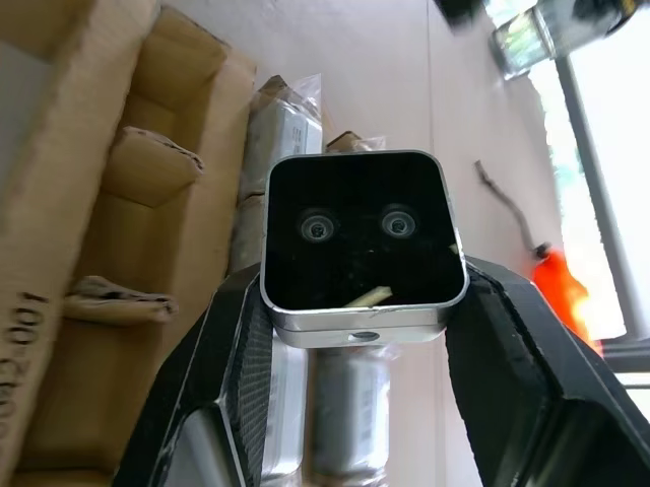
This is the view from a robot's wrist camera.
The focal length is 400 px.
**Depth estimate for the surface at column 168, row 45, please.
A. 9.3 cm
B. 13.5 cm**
B.

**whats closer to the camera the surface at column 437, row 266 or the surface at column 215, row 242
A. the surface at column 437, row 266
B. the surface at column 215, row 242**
A.

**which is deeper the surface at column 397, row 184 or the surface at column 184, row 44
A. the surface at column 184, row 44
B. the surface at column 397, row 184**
A.

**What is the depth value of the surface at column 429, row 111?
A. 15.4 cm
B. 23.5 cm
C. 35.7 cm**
C.

